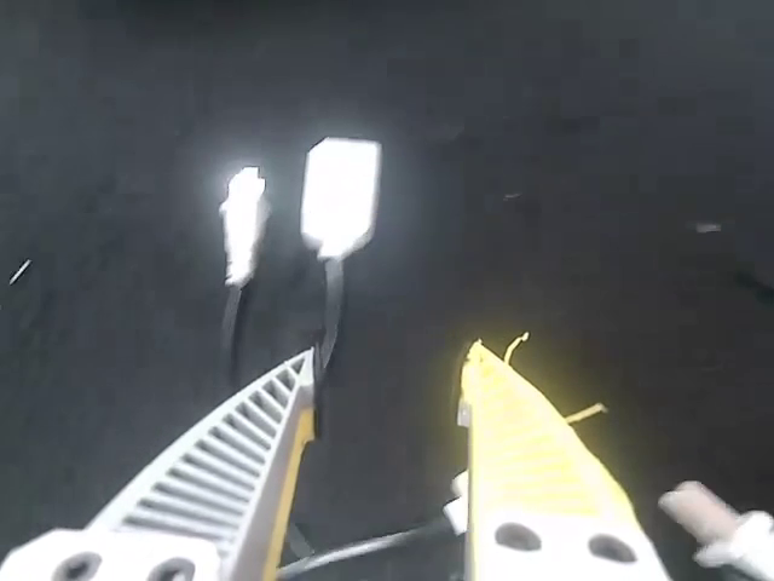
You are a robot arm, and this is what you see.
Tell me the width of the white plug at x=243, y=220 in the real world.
Approximately 2.1 cm

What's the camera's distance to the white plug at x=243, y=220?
Approximately 28.3 cm

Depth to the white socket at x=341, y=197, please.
Approximately 28.8 cm

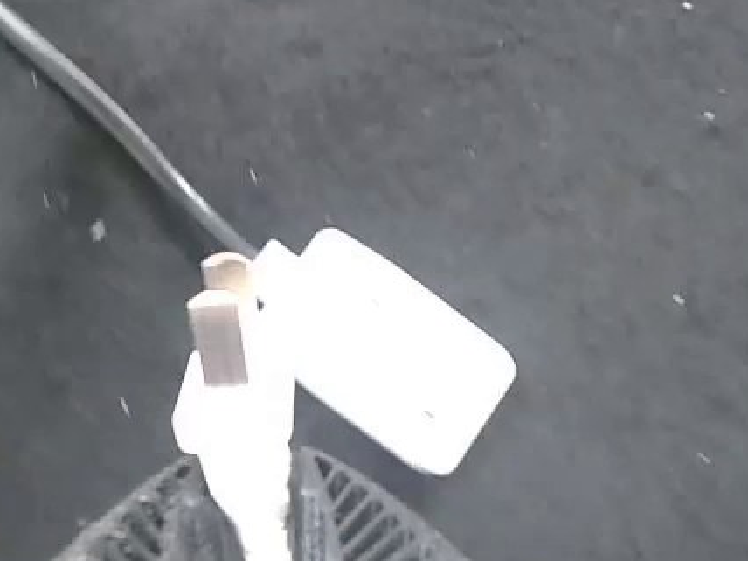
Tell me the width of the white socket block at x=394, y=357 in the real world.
Approximately 3.2 cm

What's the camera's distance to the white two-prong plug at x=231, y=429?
Approximately 11.3 cm

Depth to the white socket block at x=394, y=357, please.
Approximately 16.2 cm

